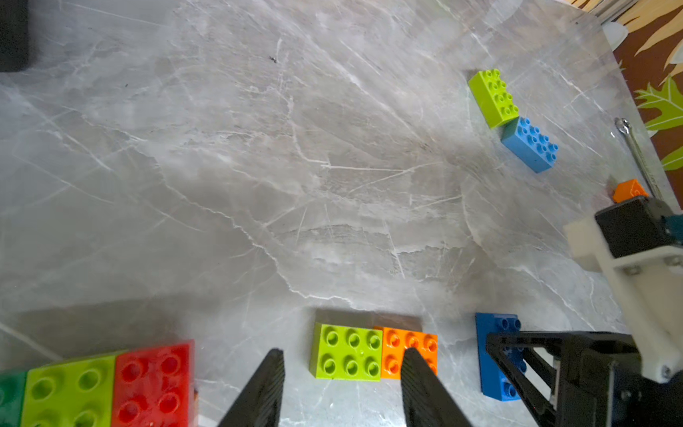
[request] how far away is the surface at x=403, y=142 from the surface at x=140, y=92
I need it in cm.
[reply] 23 cm
[request] distance from the surface at x=22, y=170 to the surface at x=415, y=20, in cm?
[reply] 39 cm
[request] Less than 20 cm from the camera: is that where the surface at x=415, y=20 is?
[reply] no
[request] distance from camera to the surface at x=140, y=92, in cm?
[reply] 20 cm
[request] Along the viewing direction, how far away is the surface at x=202, y=25, in cm?
[reply] 23 cm
